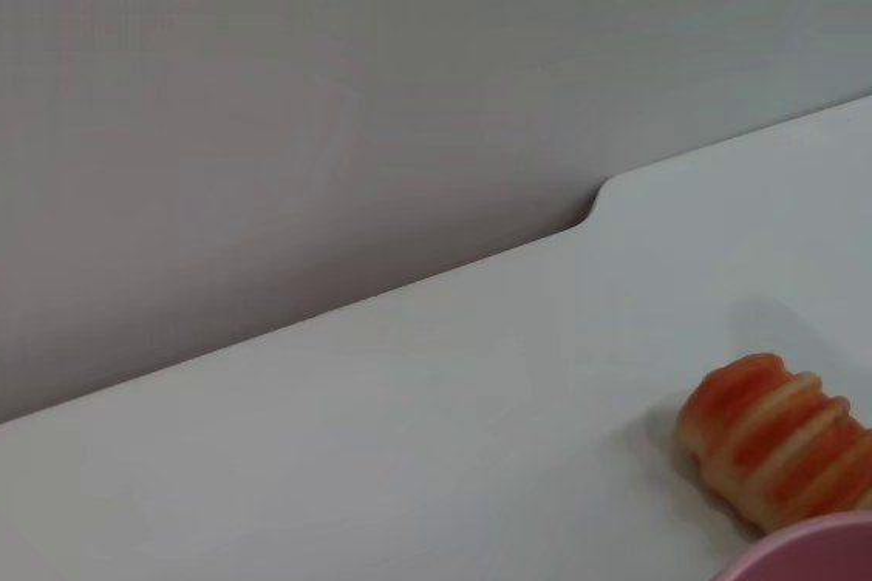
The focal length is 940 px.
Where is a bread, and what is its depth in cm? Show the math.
Position in the image: (778, 441)
Edge pixels: (729, 505), (832, 397)
Size in the image = sqrt((832 - 729)**2 + (505 - 397)**2) = 149 px
Real size ~ 5.3 cm
Distance = focal length * real size / size in the image = 940 * 5.3 / 149 = 33.4 cm
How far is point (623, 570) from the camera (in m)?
0.32
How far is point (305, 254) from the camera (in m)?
0.40
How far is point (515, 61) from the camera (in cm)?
39.2
